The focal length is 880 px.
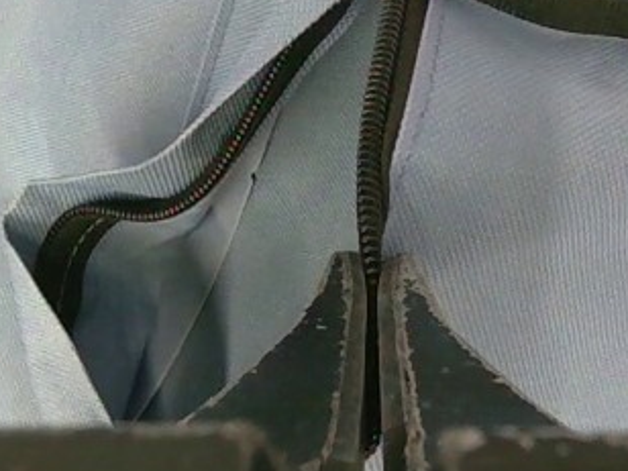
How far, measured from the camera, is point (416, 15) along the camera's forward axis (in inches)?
8.21

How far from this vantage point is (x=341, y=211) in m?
0.24

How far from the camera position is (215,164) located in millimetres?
231

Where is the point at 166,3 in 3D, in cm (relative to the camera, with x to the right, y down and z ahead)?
(-3.8, -6.1, 23.1)

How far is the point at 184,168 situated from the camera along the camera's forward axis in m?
0.23

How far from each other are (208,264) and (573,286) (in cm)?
10.1

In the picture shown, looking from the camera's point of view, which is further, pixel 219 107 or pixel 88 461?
pixel 219 107

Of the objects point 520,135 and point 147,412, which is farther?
point 147,412

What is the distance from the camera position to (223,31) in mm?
230

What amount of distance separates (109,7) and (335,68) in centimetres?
6.2

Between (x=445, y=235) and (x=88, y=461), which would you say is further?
(x=445, y=235)

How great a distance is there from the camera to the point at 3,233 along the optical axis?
0.25 m

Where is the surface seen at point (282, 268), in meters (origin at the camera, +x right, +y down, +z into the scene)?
(-0.008, 0.009, 0.248)

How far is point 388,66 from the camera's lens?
20.6 centimetres

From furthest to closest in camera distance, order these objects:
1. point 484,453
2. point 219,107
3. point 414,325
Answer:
1. point 219,107
2. point 414,325
3. point 484,453

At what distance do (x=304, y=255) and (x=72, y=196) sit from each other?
6.3 cm

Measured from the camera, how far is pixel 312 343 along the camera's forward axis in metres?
0.10

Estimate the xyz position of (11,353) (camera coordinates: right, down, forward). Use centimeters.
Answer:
(-8.3, 3.2, 25.3)

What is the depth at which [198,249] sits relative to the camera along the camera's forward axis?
250 millimetres

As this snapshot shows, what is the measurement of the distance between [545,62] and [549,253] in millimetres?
51

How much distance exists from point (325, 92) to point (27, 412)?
122mm

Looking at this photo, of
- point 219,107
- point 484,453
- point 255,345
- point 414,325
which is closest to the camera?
point 484,453
